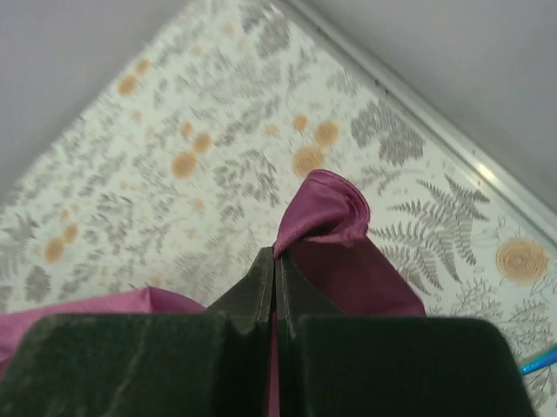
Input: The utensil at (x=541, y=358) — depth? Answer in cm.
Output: ~29.2 cm
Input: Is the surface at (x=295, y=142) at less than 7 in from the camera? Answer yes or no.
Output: No
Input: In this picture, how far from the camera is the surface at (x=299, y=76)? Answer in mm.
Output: ~444 mm
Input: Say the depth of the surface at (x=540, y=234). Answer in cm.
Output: ~31.4 cm
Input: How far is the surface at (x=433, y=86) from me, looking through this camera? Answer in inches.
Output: ~14.0 in
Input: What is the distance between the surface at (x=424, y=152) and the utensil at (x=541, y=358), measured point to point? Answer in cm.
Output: ~21.7 cm
